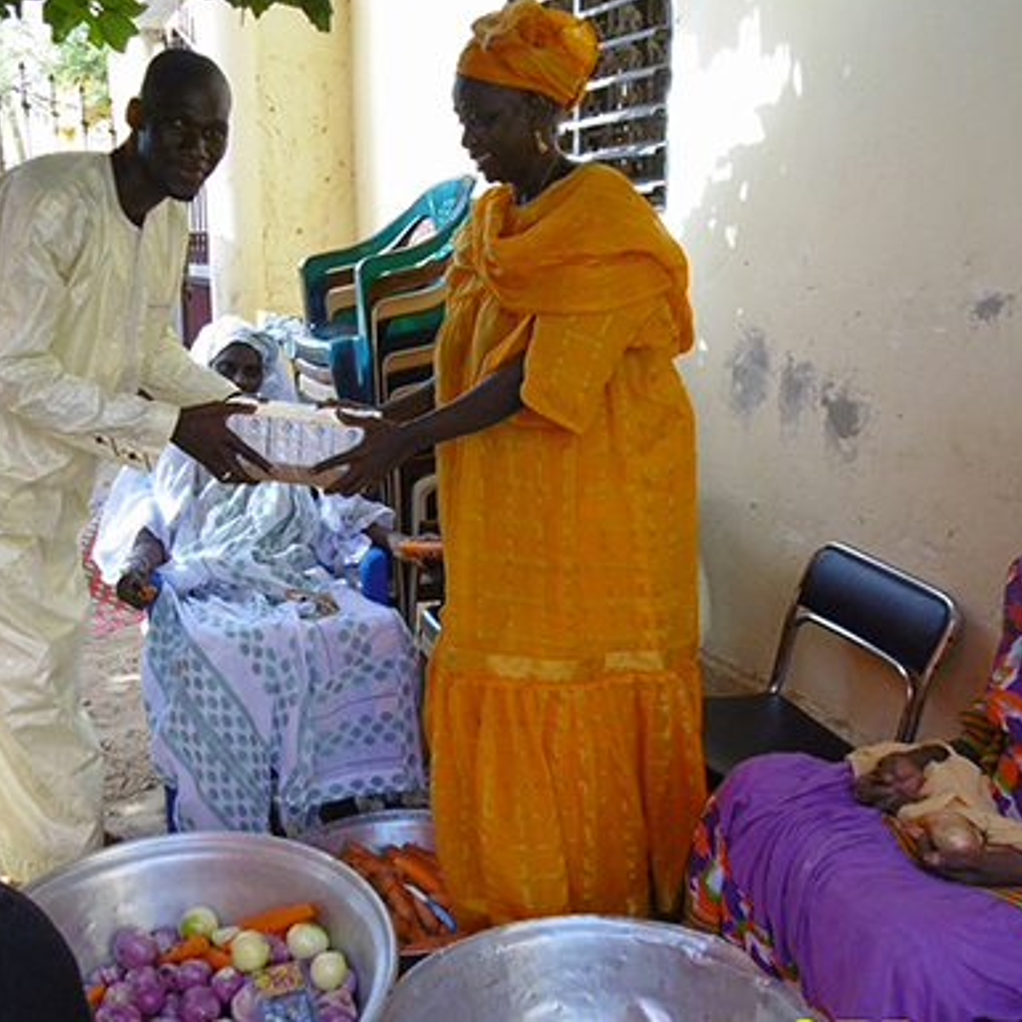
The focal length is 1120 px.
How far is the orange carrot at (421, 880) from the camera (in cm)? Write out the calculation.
Edge pixels: (397, 848), (447, 905)
Actual size ≈ 19.4 cm
Apparent size = √((447 − 397)² + (905 − 848)²) = 76 px
Depth = focal length × actual size ÷ apparent size = 1120 × 19.4 ÷ 76 = 285.9 cm
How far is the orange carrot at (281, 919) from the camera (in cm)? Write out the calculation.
Edge pixels: (241, 929), (313, 903)
Actual size ≈ 16.2 cm
Apparent size = √((313 − 241)² + (929 − 903)²) = 77 px
Depth = focal length × actual size ÷ apparent size = 1120 × 16.2 ÷ 77 = 235.6 cm
